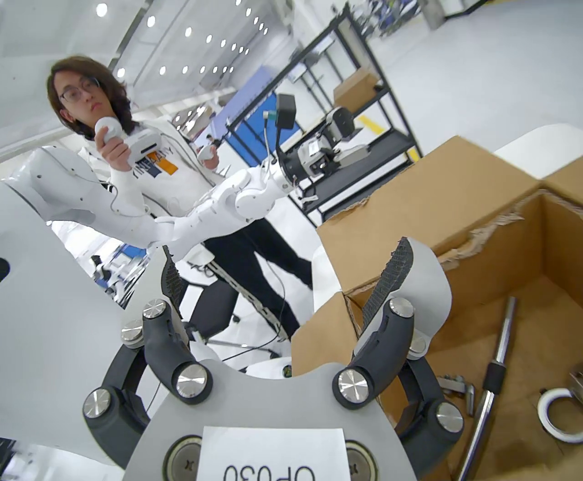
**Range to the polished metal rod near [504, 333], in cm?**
It's 24.3cm away.

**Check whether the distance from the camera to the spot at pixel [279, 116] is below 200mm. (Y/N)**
N.

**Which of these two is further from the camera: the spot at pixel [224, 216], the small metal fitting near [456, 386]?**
My answer is the spot at pixel [224, 216].

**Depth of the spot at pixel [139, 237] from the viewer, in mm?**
It's 513mm away.

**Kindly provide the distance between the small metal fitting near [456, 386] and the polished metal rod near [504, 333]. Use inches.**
Around 3.5in.

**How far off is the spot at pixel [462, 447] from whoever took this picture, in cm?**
It's 21.0cm away.

